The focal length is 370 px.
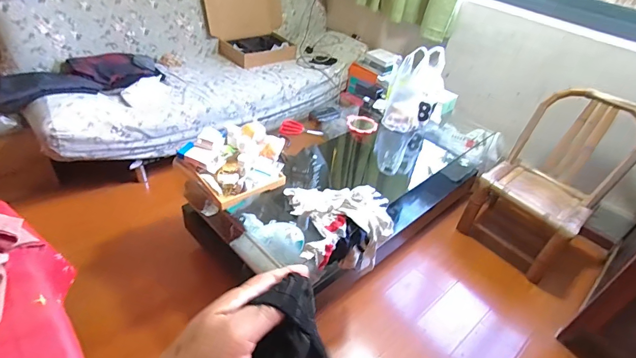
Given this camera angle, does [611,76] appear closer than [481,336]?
No

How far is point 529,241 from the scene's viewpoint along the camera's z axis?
1593mm

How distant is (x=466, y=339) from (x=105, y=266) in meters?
1.429

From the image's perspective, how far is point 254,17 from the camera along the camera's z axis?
95.32 inches

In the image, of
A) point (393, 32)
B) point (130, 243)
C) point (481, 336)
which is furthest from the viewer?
point (393, 32)

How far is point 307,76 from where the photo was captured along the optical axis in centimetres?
222.5

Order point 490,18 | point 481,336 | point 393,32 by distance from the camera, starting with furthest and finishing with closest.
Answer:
point 393,32, point 490,18, point 481,336

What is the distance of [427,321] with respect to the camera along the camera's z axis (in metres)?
1.457

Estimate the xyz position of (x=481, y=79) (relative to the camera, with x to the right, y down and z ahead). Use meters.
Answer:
(0.904, -0.552, 2.061)

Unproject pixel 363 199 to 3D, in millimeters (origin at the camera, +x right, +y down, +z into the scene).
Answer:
(136, 60, 1119)

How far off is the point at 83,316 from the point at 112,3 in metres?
1.477

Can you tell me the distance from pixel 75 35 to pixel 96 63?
0.151 meters

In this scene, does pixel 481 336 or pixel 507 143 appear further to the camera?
pixel 507 143

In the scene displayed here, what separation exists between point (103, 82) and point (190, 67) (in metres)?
0.518

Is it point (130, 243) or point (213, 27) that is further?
point (213, 27)

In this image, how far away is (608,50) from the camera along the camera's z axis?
5.342 feet

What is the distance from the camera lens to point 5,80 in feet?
4.912

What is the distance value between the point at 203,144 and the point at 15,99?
32.99 inches

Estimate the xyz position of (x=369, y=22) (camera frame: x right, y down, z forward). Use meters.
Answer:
(0.358, -1.089, 2.579)

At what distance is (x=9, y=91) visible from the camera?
4.776 ft

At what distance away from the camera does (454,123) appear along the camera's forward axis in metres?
2.208

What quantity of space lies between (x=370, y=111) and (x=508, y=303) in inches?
43.12

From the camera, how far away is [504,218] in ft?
5.661
